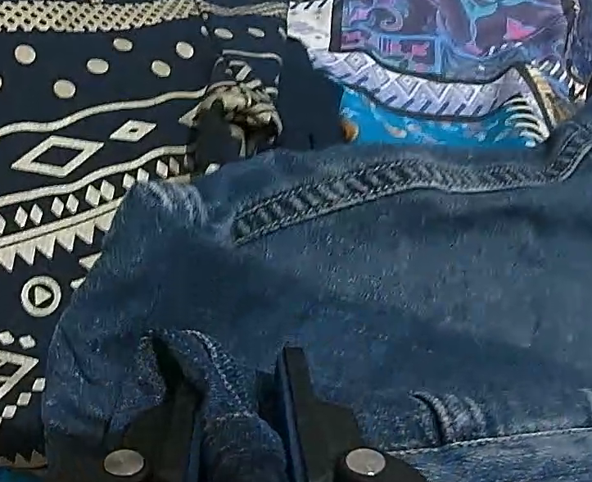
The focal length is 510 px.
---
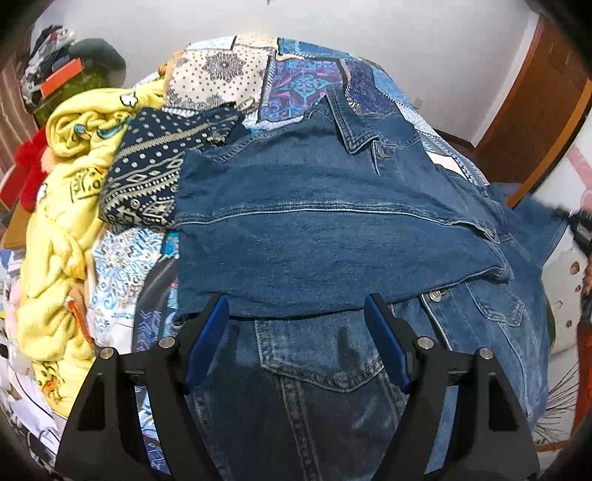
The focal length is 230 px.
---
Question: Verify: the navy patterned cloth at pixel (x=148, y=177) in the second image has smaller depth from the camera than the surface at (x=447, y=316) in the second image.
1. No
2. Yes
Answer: 1

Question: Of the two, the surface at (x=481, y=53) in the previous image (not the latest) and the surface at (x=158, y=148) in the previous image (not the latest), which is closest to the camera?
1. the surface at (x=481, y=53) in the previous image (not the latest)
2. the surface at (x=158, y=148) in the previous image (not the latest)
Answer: 2

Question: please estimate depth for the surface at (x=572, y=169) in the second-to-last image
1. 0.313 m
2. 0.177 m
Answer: 2

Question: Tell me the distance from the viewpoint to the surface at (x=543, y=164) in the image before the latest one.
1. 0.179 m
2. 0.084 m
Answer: 1

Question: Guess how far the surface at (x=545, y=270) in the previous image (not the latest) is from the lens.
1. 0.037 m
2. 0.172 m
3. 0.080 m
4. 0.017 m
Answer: 2

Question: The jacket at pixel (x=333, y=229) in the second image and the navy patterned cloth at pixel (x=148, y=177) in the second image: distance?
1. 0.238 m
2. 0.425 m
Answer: 1

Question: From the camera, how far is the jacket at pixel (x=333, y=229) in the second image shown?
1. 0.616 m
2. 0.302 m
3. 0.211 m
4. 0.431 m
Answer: 3

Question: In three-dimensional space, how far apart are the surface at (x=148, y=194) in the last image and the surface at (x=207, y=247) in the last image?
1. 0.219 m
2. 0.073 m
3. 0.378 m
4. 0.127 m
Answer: 4

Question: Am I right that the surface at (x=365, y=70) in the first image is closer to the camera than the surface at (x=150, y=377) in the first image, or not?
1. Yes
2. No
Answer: 2

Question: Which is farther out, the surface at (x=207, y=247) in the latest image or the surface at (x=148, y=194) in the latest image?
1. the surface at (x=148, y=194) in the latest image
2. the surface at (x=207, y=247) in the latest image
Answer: 1

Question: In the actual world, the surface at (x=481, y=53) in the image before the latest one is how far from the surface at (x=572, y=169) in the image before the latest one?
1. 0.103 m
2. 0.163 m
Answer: 2

